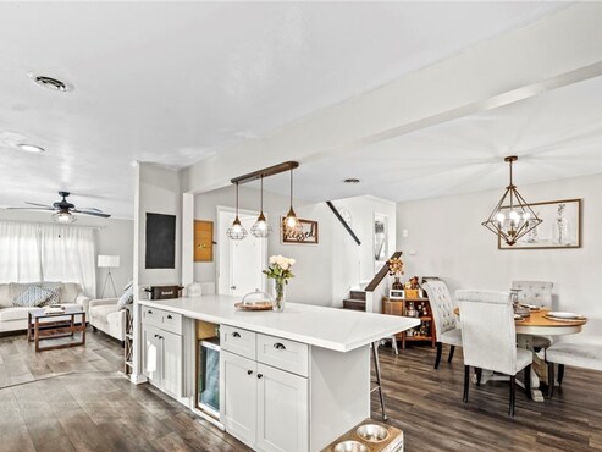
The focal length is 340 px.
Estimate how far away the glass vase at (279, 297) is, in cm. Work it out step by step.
Edges: (279, 278), (279, 311)
Actual size ≈ 27.1 cm
Size in the image = 311 - 278 = 33 px
Distance = focal length · actual size / size in the image = 340 · 27.1 / 33 = 279.2 cm
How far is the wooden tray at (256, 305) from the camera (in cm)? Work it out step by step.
Edges: (234, 306), (273, 306)
Actual size ≈ 32.4 cm
Size in the image = 273 - 234 = 39 px
Distance = focal length · actual size / size in the image = 340 · 32.4 / 39 = 282.5 cm
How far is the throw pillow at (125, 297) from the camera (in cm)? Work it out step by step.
Edges: (132, 284), (119, 309)
Actual size ≈ 44.2 cm
Size in the image = √((132 - 119)² + (309 - 284)²) = 28 px
Distance = focal length · actual size / size in the image = 340 · 44.2 / 28 = 536.7 cm
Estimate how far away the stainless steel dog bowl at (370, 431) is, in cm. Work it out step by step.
Edges: (356, 430), (387, 435)
Actual size ≈ 20.1 cm
Size in the image = √((387 - 356)² + (435 - 430)²) = 31 px
Distance = focal length · actual size / size in the image = 340 · 20.1 / 31 = 220.5 cm
